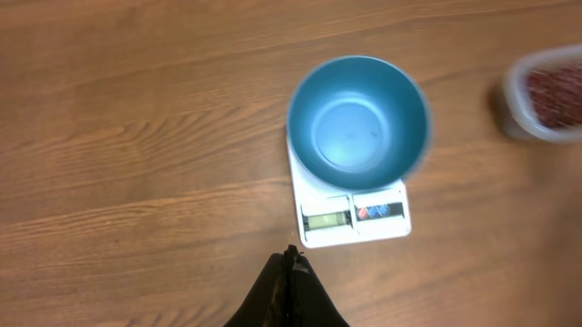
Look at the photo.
### Given the surface at (x=302, y=33) and the surface at (x=292, y=106), return the one closer to the camera.
the surface at (x=292, y=106)

### The surface at (x=428, y=27) is how far from the camera? Roughly is fine. Spell it out.
four hundred seventy-five millimetres

### What distance separates the surface at (x=118, y=289) from the camera? Roughly is fine. Spell it out.
four hundred nineteen millimetres

### Is the distance from the camera to the surface at (x=332, y=75) smaller than the distance from the camera to the surface at (x=238, y=18)? Write 1 for yes and 0 for no.
1

### How long would a straight line from the surface at (x=428, y=27) to the surface at (x=371, y=303) be? Roughly is fine. Spell it out.
four hundred thirty-five millimetres

### Depth estimate for the surface at (x=371, y=303), please. Roughly is fine. Spell it out.
four hundred nine millimetres

### what's the real distance the surface at (x=292, y=106) to the surface at (x=332, y=75)
Roughly is fine. Spell it out.
seventy-three millimetres

### Say how far the surface at (x=302, y=33) is from the surface at (x=238, y=18). Roughly is fine. Spell it out.
one hundred nine millimetres

